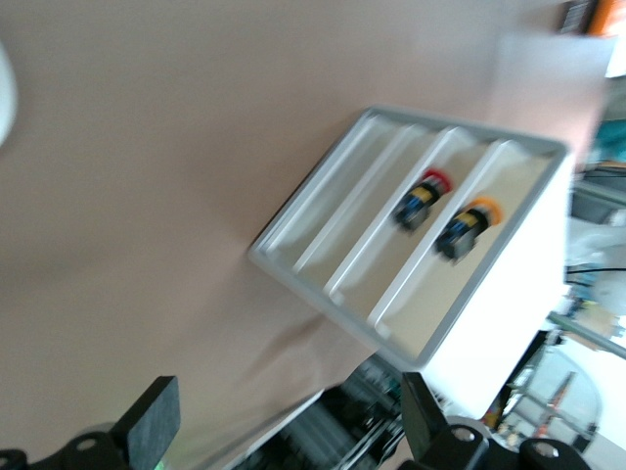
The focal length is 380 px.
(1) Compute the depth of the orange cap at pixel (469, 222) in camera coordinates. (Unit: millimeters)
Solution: The camera is 397 millimeters from the orange cap at pixel (469, 222).
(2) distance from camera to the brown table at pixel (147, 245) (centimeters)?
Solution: It's about 43.2 centimeters away.
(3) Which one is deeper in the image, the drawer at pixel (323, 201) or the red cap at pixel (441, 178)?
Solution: My answer is the drawer.
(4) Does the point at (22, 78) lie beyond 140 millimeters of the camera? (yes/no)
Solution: yes
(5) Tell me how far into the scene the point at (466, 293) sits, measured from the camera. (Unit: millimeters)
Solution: Estimated at 365 millimeters.
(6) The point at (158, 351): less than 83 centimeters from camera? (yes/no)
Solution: yes
